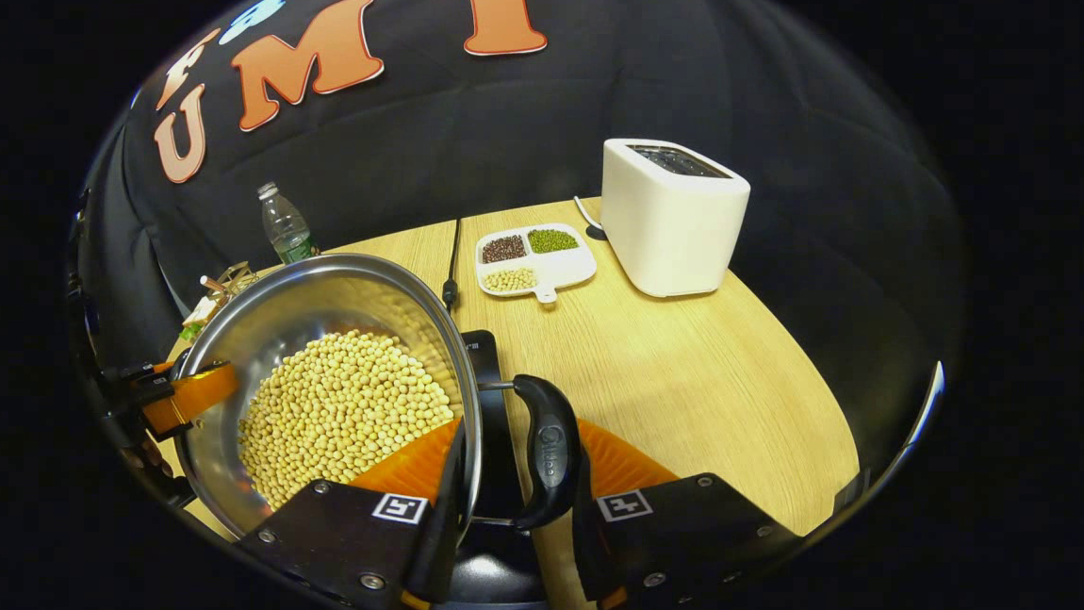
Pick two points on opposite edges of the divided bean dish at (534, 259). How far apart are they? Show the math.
Real span ~ 15.4 cm
Edges: (475, 272), (594, 257)
Span in the image = sqrt((594 - 475)**2 + (272 - 257)**2) = 120 px
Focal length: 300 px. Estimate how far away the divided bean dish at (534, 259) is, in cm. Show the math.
Distance = focal length * real span / span in the image = 300 * 15.4 / 120 = 38.5 cm
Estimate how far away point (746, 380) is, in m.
0.20
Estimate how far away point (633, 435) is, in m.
0.19
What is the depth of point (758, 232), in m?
0.52
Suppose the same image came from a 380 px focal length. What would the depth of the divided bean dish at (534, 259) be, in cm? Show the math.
Distance = focal length * real span / span in the image = 380 * 15.4 / 120 = 48.8 cm
